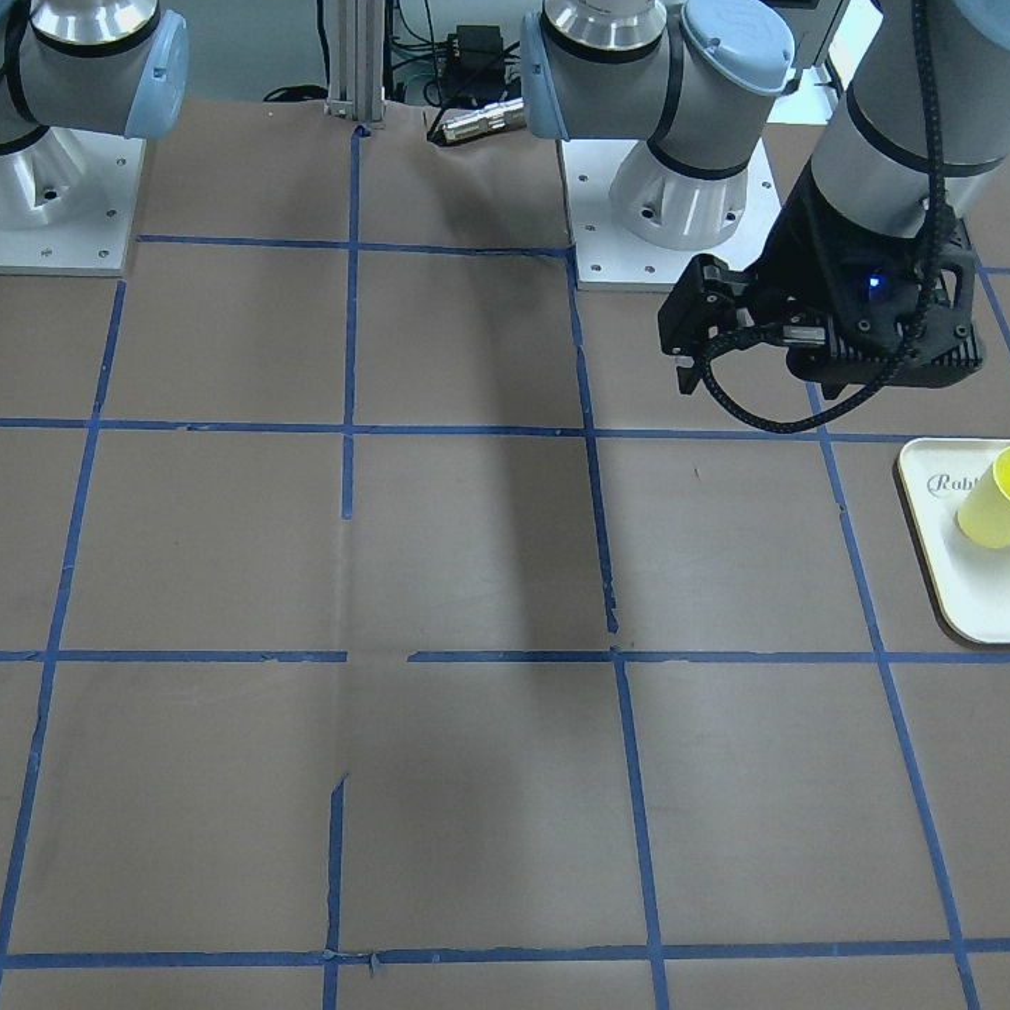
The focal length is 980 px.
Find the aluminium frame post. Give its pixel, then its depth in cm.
(355, 71), 113.7 cm
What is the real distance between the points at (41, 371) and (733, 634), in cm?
71.7
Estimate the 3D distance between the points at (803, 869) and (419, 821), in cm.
30.8
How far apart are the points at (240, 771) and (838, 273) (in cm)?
58.3
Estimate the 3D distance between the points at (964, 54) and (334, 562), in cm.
63.6
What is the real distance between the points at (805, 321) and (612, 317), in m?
0.532
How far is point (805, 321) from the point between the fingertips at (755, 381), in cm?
8.9
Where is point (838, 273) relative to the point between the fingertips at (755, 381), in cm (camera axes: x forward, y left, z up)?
-16.5, 1.7, 2.8
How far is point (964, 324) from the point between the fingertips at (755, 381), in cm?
17.8
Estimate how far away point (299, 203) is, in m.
1.113
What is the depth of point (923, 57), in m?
0.381
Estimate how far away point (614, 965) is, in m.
0.739
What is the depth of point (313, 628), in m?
0.864
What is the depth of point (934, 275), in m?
0.533
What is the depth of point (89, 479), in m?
0.931
